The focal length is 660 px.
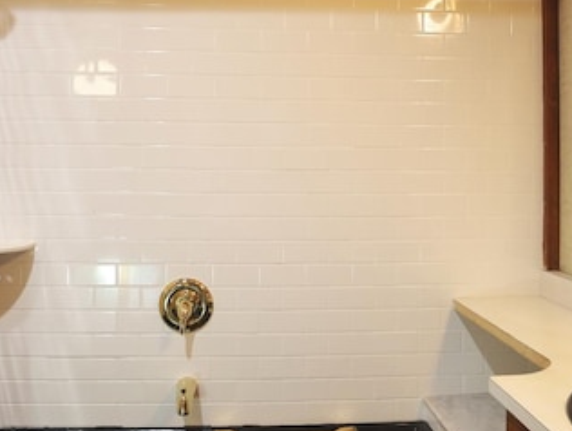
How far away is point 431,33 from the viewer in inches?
88.2

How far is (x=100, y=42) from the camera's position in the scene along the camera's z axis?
2.29 metres

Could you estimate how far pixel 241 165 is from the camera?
2295mm

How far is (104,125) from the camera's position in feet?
7.59

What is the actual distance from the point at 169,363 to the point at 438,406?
36.2 inches

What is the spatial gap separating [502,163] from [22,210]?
1.64 meters

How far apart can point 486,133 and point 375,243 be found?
555 millimetres

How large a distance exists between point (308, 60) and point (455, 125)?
561 millimetres

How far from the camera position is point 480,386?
2.34 metres

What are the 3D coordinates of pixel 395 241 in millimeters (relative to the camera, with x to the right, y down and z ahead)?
(387, 91, 2303)

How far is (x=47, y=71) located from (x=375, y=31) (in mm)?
1099

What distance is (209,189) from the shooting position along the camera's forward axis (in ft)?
7.58

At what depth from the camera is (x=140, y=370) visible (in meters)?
2.37

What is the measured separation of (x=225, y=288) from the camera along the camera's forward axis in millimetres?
2333

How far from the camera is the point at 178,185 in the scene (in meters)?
2.32

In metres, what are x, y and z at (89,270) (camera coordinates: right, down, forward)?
(-0.64, 0.18, 2.36)

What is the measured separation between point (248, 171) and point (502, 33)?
102 cm

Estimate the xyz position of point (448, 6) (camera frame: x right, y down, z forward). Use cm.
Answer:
(57, -74, 223)
